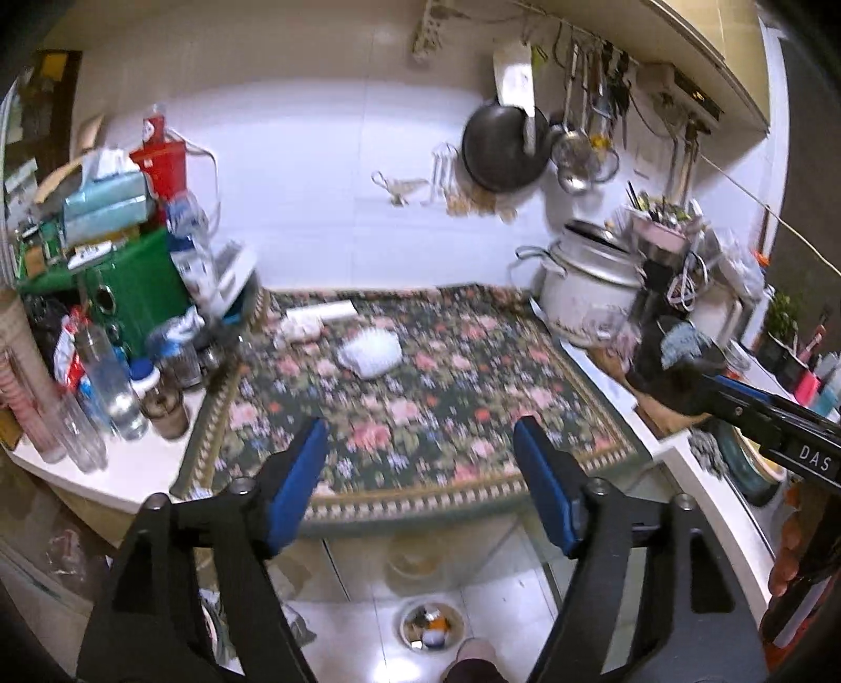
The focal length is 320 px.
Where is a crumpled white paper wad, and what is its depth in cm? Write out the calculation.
Location: (371, 355)
Edge pixels: (342, 367), (398, 339)
Size in pixels = √((398 − 342)² + (367 − 339)²) = 63 px
True size ≈ 12.1 cm
Depth = focal length × true size / size in pixels = 320 × 12.1 / 63 = 61.5 cm
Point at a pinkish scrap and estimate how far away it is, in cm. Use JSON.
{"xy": [300, 330], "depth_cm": 66.6}
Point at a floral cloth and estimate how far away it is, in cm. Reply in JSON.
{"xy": [421, 421], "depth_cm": 53.4}
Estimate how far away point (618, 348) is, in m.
0.737
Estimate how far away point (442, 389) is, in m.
0.607
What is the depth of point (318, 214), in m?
0.684
